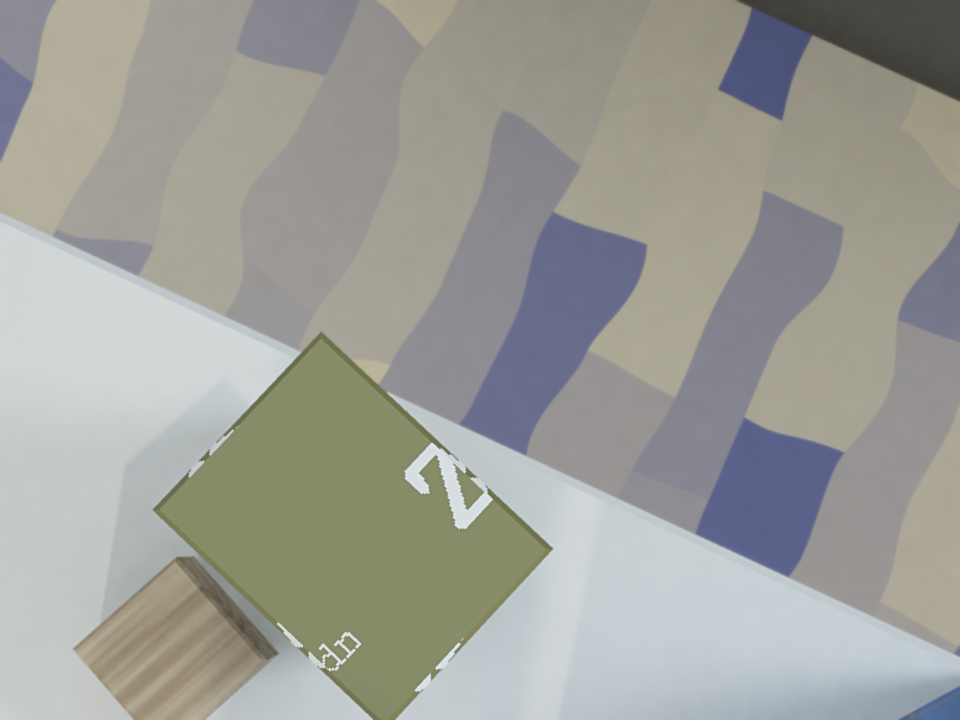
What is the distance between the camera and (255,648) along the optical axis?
1.423 ft

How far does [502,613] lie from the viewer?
463 millimetres

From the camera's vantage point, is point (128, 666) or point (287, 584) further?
point (128, 666)

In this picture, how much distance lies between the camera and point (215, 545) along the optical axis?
278 millimetres

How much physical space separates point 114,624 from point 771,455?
32.34 inches

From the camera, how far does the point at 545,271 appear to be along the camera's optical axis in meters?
1.226

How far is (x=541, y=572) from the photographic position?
464 millimetres

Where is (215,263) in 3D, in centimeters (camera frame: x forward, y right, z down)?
(122.6, -15.9, -5.8)

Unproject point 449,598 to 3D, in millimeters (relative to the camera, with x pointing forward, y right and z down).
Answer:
(277, -4, 32)

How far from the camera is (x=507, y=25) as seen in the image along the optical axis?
4.066ft

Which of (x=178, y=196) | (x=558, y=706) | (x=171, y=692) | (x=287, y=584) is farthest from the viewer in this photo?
(x=178, y=196)

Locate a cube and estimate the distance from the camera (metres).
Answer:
(176, 646), 0.433 metres

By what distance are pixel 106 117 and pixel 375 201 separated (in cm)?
17.0

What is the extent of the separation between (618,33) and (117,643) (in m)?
0.861

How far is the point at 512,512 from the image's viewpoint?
0.279 meters

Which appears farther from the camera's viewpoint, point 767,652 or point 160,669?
point 767,652

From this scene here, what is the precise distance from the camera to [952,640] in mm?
1206

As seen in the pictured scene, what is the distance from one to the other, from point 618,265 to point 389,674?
96.0 cm
